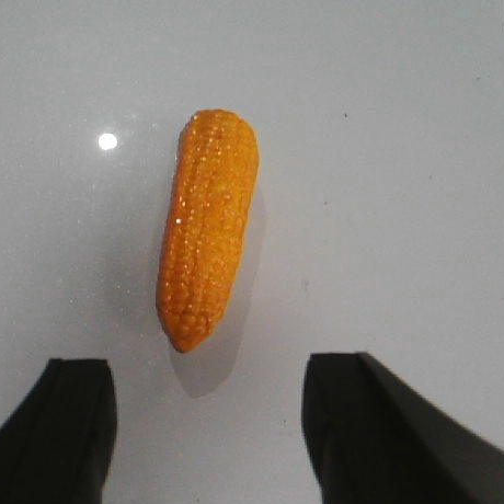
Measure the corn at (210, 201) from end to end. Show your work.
True size: about 13.1 cm
Edges: (187, 350), (225, 111)
Size in the image = sqrt((225 - 187)^2 + (350 - 111)^2) = 242 px
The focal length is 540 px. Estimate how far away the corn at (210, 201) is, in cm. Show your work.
Distance = focal length * true size / size in the image = 540 * 13.1 / 242 = 29.2 cm
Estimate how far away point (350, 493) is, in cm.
8.4
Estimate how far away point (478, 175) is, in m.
0.330
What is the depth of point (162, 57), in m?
0.358
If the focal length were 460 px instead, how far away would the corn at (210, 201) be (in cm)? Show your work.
Distance = focal length * true size / size in the image = 460 * 13.1 / 242 = 24.9 cm
